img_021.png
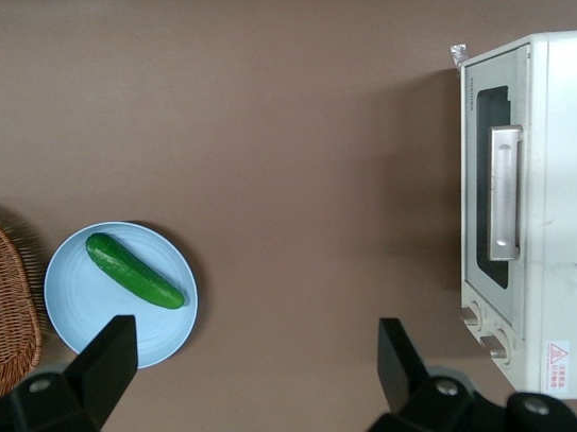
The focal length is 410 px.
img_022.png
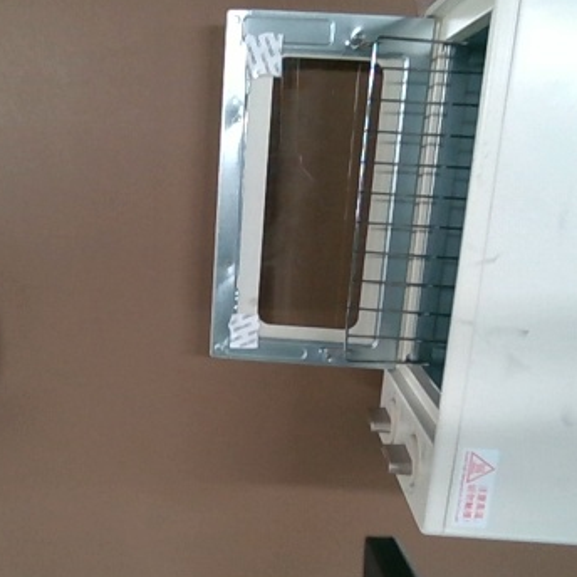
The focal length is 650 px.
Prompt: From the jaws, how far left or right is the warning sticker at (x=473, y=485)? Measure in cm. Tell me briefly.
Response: Probably 16.6 cm to the right.

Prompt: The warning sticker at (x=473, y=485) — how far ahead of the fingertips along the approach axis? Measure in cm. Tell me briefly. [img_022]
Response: Estimated 24.5 cm.

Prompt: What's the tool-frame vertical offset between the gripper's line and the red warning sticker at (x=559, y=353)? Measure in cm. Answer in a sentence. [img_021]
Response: Go 14.8 cm down.

